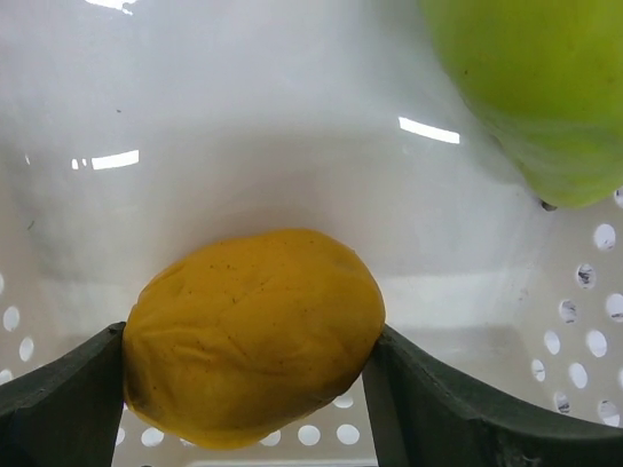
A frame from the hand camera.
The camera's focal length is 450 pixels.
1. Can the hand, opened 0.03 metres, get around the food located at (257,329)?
No
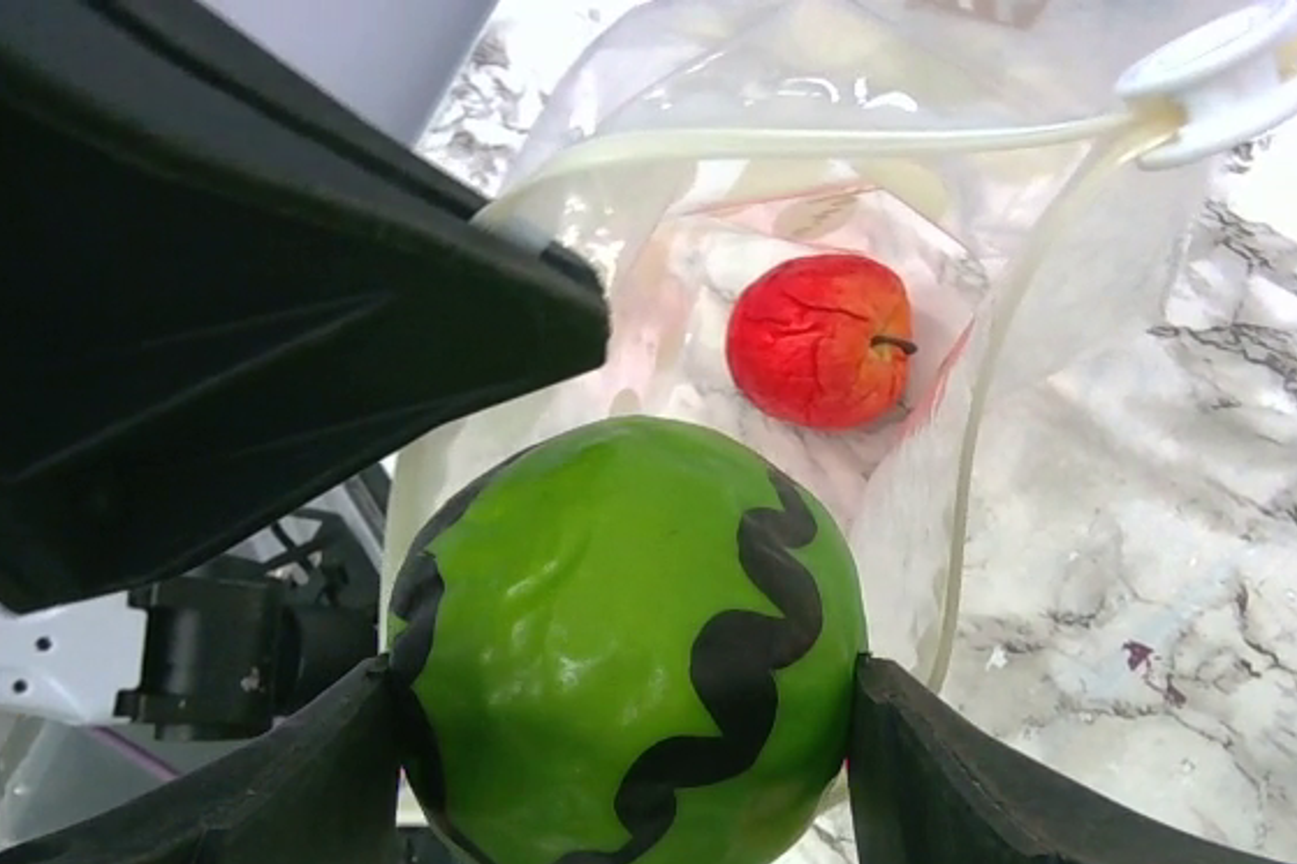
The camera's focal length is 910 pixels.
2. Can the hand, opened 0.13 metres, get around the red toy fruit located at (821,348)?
Yes
